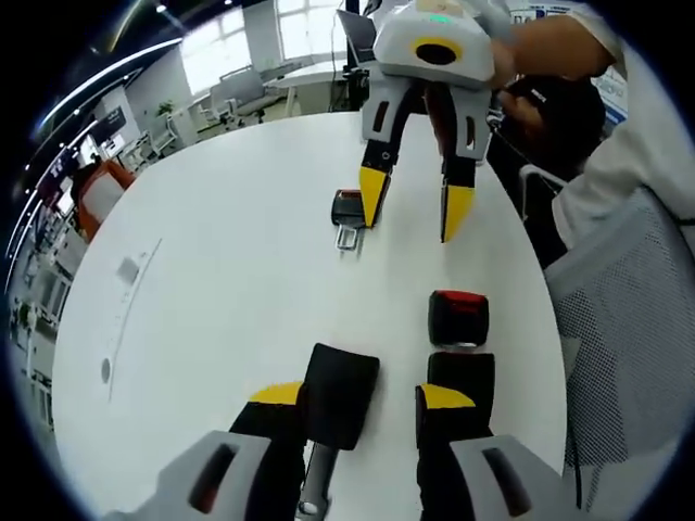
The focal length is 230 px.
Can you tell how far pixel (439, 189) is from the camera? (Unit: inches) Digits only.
11.6
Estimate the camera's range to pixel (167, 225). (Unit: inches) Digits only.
11.5
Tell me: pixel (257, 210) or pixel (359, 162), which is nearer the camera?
pixel (257, 210)
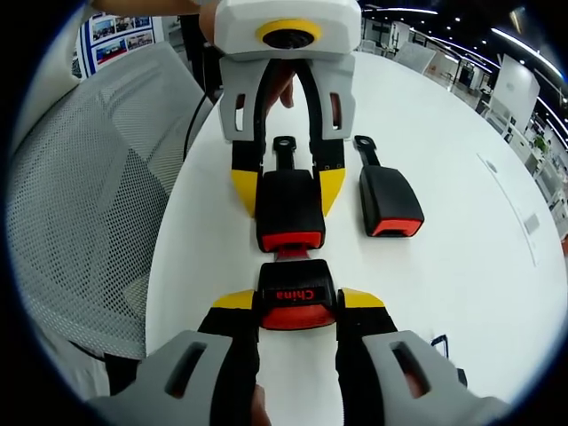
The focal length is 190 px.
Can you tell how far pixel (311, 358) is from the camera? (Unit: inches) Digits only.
4.1
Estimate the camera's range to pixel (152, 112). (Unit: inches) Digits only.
7.6
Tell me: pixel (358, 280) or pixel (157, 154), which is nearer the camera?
pixel (358, 280)
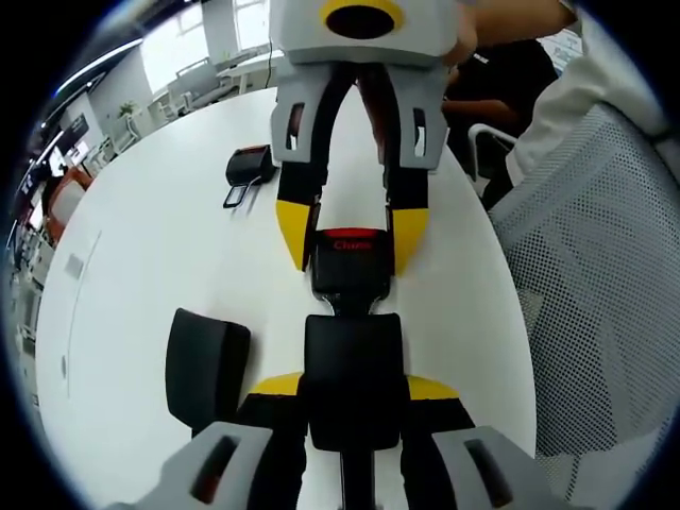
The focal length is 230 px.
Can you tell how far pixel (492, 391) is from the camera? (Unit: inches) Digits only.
4.5
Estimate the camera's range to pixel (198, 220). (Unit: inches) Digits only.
7.2
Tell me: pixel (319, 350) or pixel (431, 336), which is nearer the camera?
pixel (319, 350)
